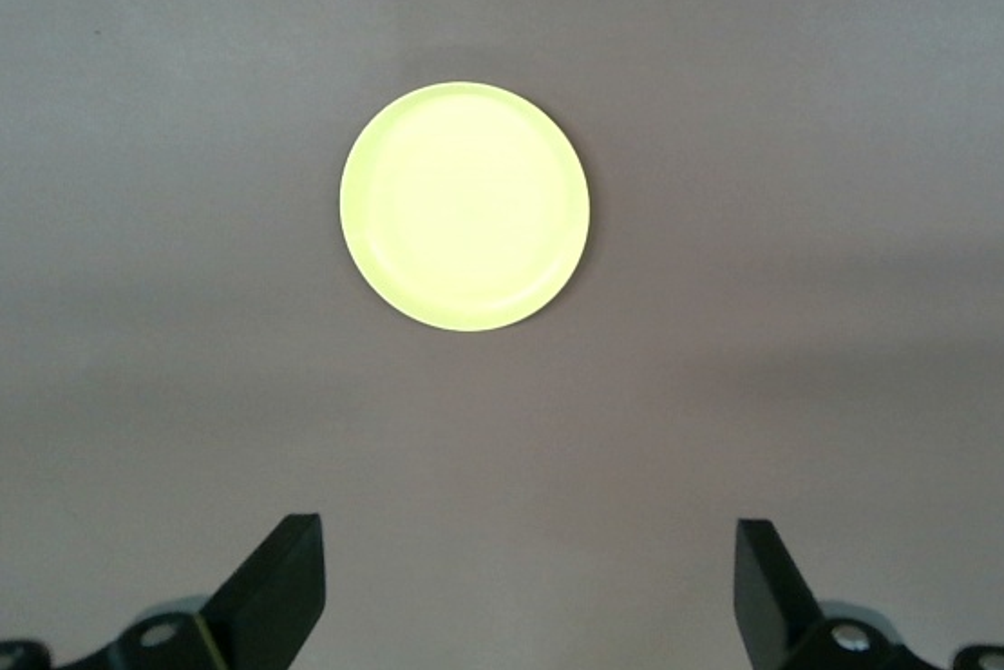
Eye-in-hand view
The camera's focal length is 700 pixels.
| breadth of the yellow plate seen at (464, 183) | 0.184 m. |
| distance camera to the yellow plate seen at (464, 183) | 0.524 m. |
